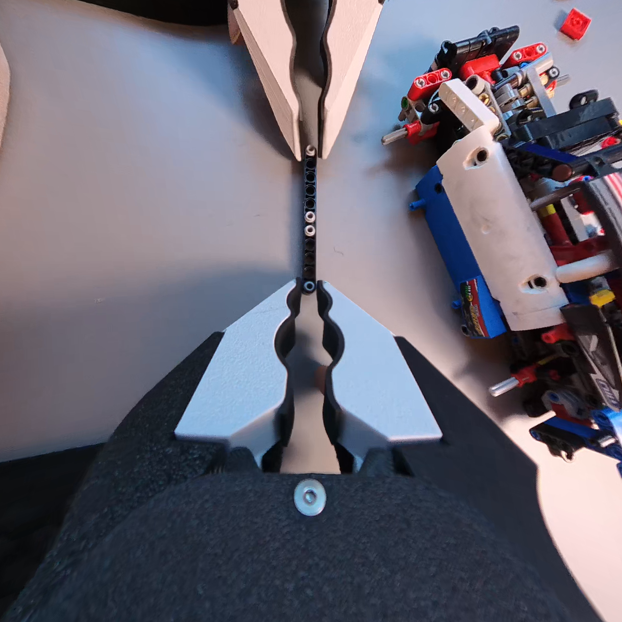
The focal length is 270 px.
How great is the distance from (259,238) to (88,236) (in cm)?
9.2

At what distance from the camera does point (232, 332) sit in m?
0.096

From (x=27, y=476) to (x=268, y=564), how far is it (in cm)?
14.6

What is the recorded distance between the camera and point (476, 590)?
4.0 cm

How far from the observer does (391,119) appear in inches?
6.78

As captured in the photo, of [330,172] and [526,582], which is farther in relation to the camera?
[330,172]

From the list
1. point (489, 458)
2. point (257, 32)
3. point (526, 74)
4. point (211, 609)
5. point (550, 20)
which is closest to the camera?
point (211, 609)

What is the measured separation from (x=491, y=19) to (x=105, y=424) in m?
0.354

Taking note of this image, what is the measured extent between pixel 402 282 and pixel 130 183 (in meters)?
0.167

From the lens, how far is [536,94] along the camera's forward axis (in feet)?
0.469

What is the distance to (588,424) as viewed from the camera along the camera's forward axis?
0.464 feet

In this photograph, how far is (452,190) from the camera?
0.139m

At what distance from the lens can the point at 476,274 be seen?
0.147m

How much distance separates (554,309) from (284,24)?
0.173 m

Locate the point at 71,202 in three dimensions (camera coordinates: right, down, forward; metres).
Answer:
(-0.131, -0.060, 0.148)

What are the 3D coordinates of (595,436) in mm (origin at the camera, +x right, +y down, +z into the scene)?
(124, 55, 118)

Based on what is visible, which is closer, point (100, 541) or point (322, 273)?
point (100, 541)

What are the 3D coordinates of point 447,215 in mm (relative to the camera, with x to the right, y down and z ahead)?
(77, -54, 150)

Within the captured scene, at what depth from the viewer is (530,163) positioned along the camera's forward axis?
0.115 m

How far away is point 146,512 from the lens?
0.157ft

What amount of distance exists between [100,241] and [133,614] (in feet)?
0.534

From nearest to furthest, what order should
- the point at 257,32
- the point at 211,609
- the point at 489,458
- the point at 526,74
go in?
the point at 211,609
the point at 489,458
the point at 257,32
the point at 526,74

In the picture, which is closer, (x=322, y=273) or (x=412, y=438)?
(x=412, y=438)
